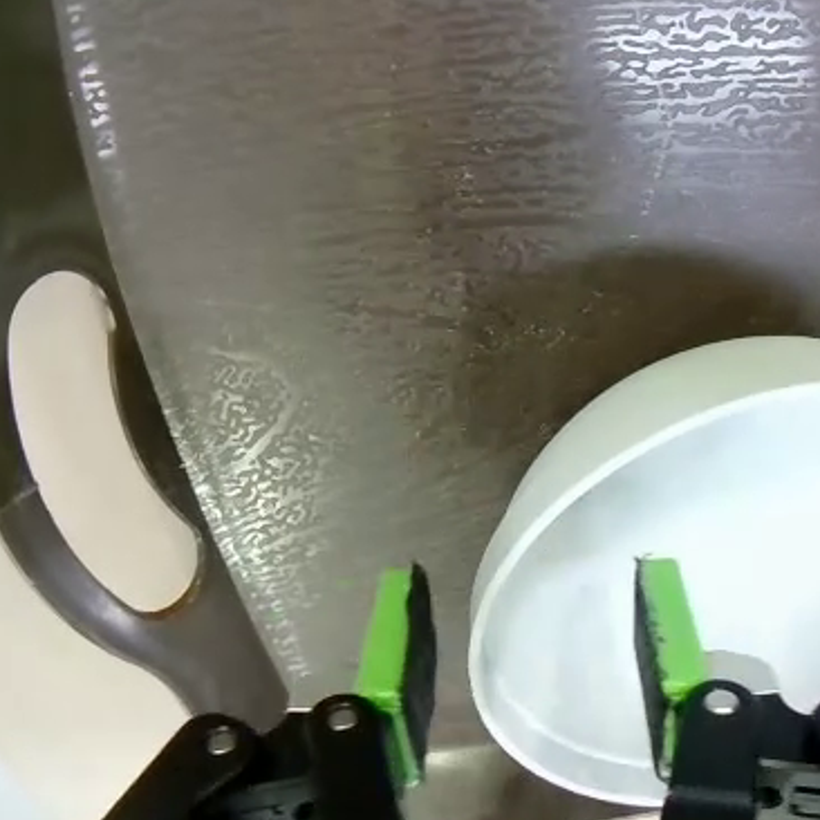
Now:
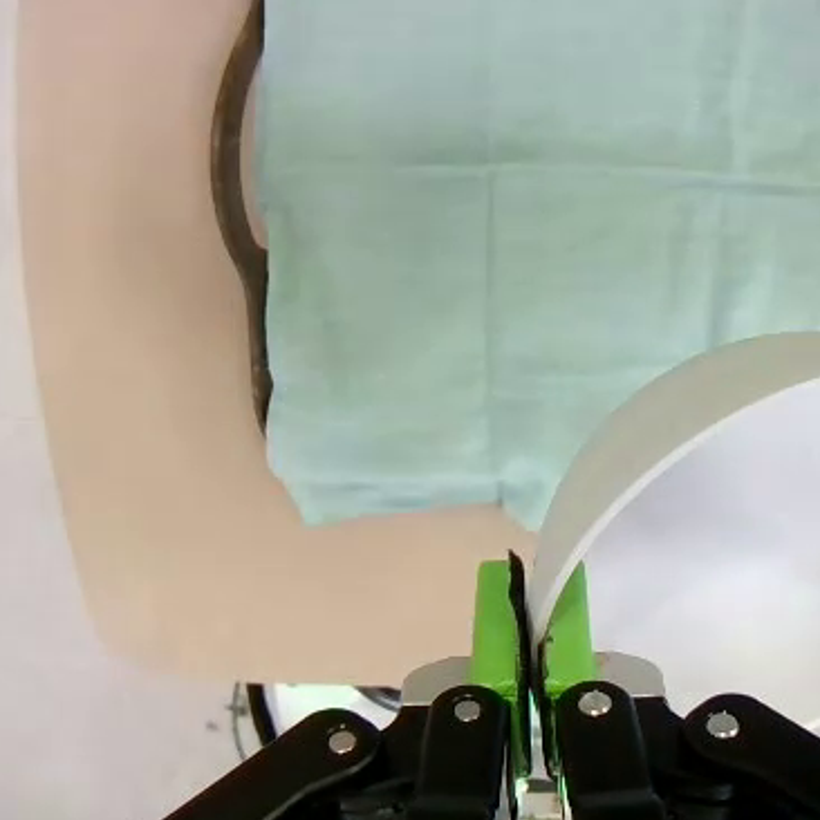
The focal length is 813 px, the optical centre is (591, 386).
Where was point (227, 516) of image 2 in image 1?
out of view
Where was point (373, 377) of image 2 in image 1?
hidden
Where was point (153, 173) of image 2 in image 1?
out of view
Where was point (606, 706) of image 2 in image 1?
on the gripper
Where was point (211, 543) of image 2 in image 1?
out of view
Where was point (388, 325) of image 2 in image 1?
hidden
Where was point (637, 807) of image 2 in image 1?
on the gripper
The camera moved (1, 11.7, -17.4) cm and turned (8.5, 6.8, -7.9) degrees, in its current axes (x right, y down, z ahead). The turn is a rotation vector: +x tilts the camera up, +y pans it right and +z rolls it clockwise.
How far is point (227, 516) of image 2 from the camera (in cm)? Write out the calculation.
Same point in image 1: out of view, so can't triangulate
Estimated depth ≈ 38.7 cm
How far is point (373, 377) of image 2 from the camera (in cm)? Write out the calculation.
Same point in image 1: hidden, so can't triangulate
Estimated depth ≈ 36.5 cm
